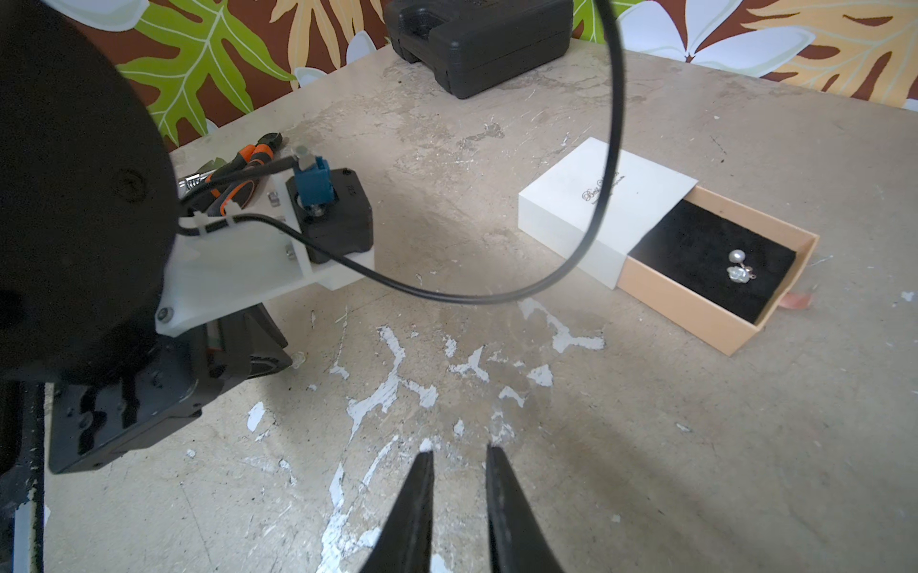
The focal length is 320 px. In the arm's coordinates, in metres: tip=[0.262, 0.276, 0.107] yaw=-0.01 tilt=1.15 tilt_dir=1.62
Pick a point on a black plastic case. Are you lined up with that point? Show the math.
Black plastic case: pixel (476, 40)
Where the gripper would land if lowered vertically: (482, 512)
Gap right in the picture ≈ 0.018 m
Gap up in the picture ≈ 0.428 m
Picture right, in the arm's axes = (cos(yaw), sin(yaw)) = (cos(-0.01), sin(-0.01)) = (1.000, -0.010)
Picture up, in the arm's axes = (-sin(yaw), cos(yaw)) = (0.010, 1.000)
Move = gap right × picture right + gap up × picture up = 0.018 × (1.000, -0.010) + 0.428 × (0.010, 1.000) = (0.022, 0.428) m
Target = tip + move = (0.262, 0.276) + (0.022, 0.428) = (0.284, 0.704) m
Distance to move = √(0.022² + 0.428²) = 0.429 m
Lined up (within 0.02 m)? 0.429 ≥ 0.02, so no
